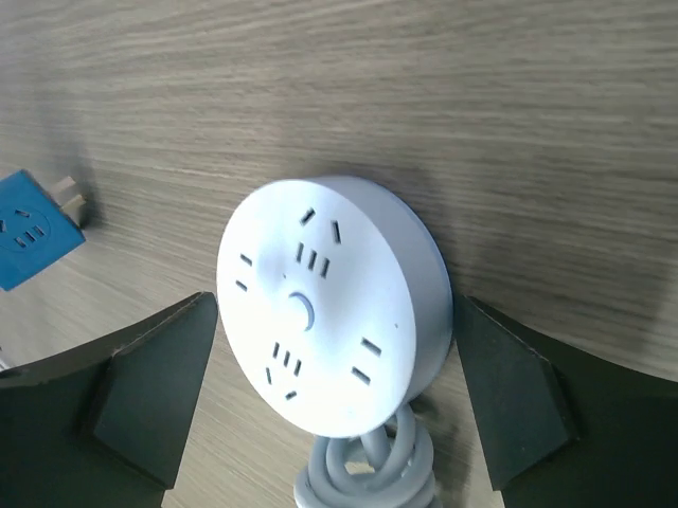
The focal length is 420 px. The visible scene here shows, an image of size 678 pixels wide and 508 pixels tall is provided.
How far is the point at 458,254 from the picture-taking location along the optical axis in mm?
148

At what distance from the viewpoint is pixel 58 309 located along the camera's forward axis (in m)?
0.421

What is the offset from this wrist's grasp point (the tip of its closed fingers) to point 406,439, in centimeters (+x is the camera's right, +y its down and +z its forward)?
(2.8, 5.3, 0.9)

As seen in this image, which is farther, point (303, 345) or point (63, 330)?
point (63, 330)

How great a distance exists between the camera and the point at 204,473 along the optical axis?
0.319 metres

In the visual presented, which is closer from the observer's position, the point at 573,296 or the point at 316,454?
the point at 573,296

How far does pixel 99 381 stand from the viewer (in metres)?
0.078

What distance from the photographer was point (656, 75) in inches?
4.08

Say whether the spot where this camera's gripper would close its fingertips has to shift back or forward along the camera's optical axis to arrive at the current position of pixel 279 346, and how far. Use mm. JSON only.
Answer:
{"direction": "forward", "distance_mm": 19}

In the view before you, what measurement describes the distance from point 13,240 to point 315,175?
0.731 ft

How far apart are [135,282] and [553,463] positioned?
296 mm

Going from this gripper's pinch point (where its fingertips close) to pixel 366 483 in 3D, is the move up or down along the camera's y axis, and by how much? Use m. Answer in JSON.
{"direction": "down", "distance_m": 0.067}

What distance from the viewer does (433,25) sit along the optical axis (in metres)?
0.132

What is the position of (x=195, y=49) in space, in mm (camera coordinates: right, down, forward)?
(-71, -100, 201)

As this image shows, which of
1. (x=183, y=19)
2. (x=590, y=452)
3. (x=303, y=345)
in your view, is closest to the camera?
(x=590, y=452)

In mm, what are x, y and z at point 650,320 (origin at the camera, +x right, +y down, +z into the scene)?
(89, 19, 118)

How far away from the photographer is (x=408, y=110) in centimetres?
14.5

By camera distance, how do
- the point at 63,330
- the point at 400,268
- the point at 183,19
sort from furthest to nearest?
the point at 63,330 → the point at 183,19 → the point at 400,268

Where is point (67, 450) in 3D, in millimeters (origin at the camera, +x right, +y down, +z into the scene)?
(-46, 33, 69)

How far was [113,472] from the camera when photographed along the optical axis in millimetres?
84

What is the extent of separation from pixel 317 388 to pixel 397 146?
9.6 cm

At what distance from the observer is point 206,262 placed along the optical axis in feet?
0.795

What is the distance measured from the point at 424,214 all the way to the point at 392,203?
14mm

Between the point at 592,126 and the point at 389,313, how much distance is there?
79 millimetres

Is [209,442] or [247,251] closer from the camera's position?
[247,251]

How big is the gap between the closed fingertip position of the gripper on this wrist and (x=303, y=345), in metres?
0.023

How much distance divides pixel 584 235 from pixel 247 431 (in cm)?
22.9
